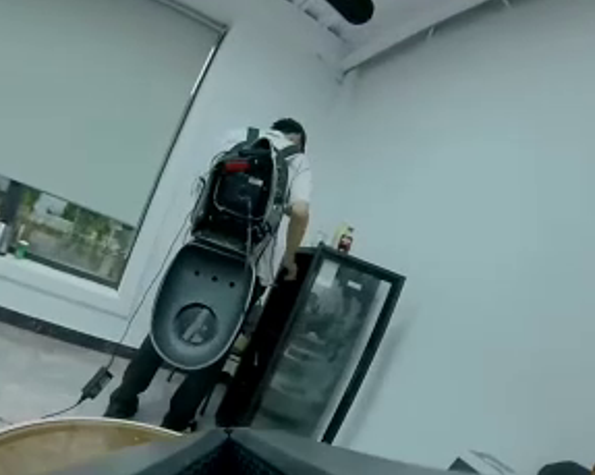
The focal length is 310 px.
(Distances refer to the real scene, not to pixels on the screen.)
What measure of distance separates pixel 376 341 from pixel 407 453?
0.471m

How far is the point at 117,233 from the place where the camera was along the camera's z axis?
1.880 m

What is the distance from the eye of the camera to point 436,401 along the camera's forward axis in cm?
111.1

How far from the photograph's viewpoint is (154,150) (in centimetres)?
196.6

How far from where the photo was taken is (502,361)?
100.1 cm

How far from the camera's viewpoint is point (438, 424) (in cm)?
105.8

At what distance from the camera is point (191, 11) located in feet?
6.775

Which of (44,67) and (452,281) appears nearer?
(452,281)

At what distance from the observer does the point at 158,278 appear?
6.131 feet

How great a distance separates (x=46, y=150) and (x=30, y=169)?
0.535 feet

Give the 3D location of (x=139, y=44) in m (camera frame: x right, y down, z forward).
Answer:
(-1.033, -1.409, 1.880)

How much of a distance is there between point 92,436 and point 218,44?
256.5 cm

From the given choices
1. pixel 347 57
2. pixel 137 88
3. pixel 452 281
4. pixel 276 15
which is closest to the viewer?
pixel 452 281

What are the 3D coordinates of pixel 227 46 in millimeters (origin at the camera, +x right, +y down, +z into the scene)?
(-450, -1395, 2087)

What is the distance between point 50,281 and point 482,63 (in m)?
2.743

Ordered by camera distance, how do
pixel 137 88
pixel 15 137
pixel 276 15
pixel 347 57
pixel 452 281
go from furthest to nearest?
pixel 347 57, pixel 276 15, pixel 137 88, pixel 15 137, pixel 452 281

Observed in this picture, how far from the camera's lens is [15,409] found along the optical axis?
0.747 meters

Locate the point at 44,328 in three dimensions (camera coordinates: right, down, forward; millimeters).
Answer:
(-1502, 529, 1432)

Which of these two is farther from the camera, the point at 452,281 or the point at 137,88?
the point at 137,88

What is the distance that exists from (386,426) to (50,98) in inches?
104.17

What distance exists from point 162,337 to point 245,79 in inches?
75.11

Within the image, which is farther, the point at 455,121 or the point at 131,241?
the point at 131,241

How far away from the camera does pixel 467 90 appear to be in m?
1.614
